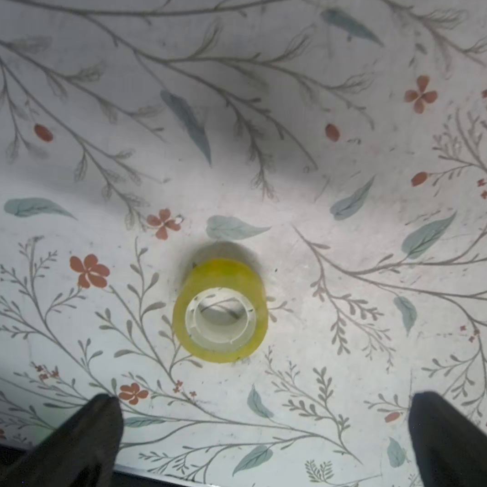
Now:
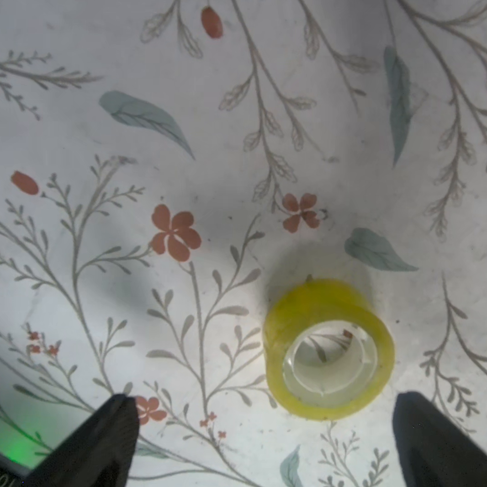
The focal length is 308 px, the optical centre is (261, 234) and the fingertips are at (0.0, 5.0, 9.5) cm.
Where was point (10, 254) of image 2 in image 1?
[1, 323]
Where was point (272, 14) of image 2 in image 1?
[76, 109]
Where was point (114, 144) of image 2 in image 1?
[26, 231]
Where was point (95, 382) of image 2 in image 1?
[91, 385]
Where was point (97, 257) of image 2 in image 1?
[52, 305]
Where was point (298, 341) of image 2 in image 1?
[192, 313]
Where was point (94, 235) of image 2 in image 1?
[43, 291]
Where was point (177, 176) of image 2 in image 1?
[73, 234]
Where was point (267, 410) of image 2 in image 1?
[215, 366]
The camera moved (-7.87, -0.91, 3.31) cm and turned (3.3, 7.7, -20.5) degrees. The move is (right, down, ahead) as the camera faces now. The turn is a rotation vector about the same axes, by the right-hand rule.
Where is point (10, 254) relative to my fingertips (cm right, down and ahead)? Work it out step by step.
Same point in image 1: (1, 323)
Lens distortion: small
With the camera's turn undone = (1, 323) rotated by (-3.3, -7.7, 20.5) degrees = (-104, 236)
Parallax in x = -104 − 10 = -114 px
Pixels from centre = -104 − 261 = -365 px
Depth = (focal length × move right − pixels from centre × move ahead) ÷ parallax = (308 × (-7.87) − (-365) × 3.31) ÷ (-114) = (-2423.96 − (-1208.15)) ÷ (-114) = -1215.81 ÷ (-114) = 10.7 cm
Right of the camera = (x − centre x) × depth ÷ focal length = (10 − 261) × 10.7 ÷ 308 = -8.7 cm
Down from the camera = (y − centre y) × depth ÷ focal length = (254 − 234) × 10.7 ÷ 308 = 0.7 cm
Offset = (right, down, depth) − fingertips = (-8.7, 0.7, 10.7) − (0.0, 5.0, 9.5) = (-8.7, -4.3, 1.2) cm
If I closed now, would that point be between the fingertips? no
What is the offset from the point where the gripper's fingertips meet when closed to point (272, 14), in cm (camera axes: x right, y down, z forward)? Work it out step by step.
Same point in image 1: (76, 109)
Lens distortion: small
With the camera's turn undone = (76, 109) rotated by (-3.3, -7.7, 20.5) degrees = (80, 53)
Parallax in x = 80 − 272 = -192 px
Pixels from centre = 80 − 261 = -181 px
Depth = (focal length × move right − pixels from centre × move ahead) ÷ parallax = (308 × (-7.87) − (-181) × 3.31) ÷ (-192) = (-2423.96 − (-599.11)) ÷ (-192) = -1824.85 ÷ (-192) = 9.5 cm
Right of the camera ≈ 0.3 cm
Down from the camera ≈ -6.4 cm
Offset = (right, down, depth) − fingertips = (0.3, -6.4, 9.5) − (0.0, 5.0, 9.5) = (0.3, -11.4, 0.0) cm
If I closed now, would that point be between the fingertips? no
